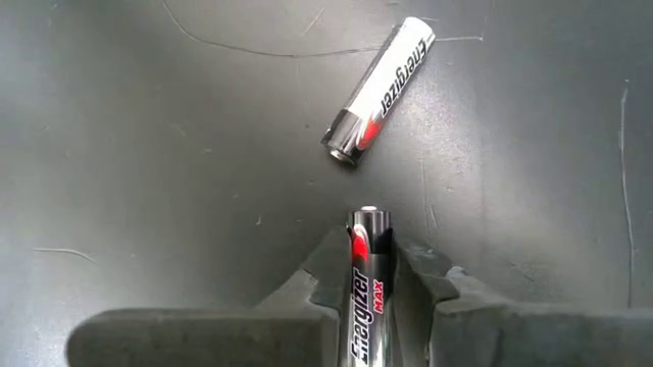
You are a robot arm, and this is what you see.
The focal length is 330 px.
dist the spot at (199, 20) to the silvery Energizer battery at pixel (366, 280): 10.4 cm
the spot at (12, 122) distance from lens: 12.1 cm
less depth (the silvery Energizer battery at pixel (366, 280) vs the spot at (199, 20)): the silvery Energizer battery at pixel (366, 280)
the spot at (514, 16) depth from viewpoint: 10.5 cm
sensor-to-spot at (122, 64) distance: 11.8 cm
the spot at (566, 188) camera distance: 10.3 cm
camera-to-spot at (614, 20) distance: 10.2 cm
